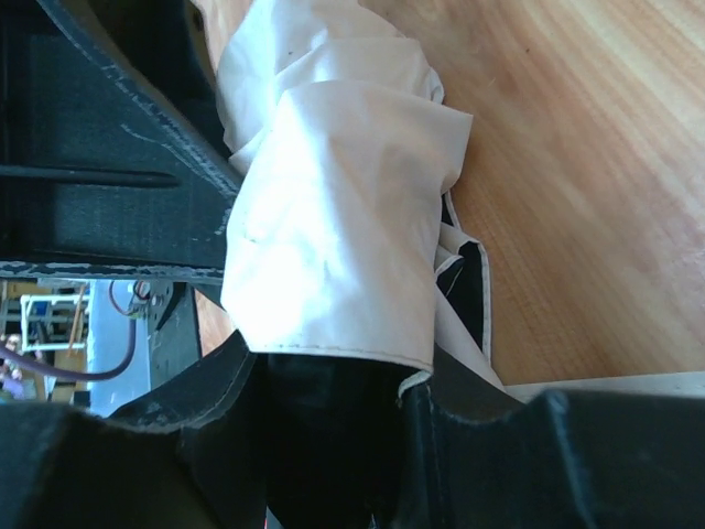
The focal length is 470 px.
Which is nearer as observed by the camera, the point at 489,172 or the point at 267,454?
the point at 267,454

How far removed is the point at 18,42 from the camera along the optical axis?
0.105 meters

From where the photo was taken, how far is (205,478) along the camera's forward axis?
0.062m

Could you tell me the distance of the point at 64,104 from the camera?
108 mm

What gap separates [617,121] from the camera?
103 millimetres

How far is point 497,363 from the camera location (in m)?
0.124

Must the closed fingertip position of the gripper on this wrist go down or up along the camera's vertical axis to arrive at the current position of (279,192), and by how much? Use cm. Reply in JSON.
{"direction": "up", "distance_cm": 3.2}

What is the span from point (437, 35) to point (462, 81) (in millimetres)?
22

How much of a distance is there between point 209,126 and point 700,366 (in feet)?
0.396

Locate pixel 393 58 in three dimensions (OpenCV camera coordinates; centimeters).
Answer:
(1.0, -5.2, 12.0)

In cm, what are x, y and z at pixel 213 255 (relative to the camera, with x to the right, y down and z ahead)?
(-3.4, -0.2, 11.3)

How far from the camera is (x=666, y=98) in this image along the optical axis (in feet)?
0.314

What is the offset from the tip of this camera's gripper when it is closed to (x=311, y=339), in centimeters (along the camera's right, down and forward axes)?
(0.5, -0.4, -6.5)

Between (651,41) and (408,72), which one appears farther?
(408,72)

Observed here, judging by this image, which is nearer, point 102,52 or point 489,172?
point 102,52

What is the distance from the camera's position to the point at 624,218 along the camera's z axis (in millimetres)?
101

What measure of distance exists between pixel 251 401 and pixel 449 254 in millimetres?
68

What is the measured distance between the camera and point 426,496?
75mm

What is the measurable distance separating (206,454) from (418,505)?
0.041 meters

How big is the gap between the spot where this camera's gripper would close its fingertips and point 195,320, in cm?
21.2

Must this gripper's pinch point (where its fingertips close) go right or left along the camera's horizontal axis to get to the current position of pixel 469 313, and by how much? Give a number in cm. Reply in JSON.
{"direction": "right", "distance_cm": 4.4}

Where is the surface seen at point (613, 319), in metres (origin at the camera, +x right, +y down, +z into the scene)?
(0.055, 0.011, 0.101)

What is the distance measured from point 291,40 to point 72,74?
0.052 m

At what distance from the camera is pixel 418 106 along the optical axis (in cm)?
11.3

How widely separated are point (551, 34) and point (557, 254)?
5.5 centimetres
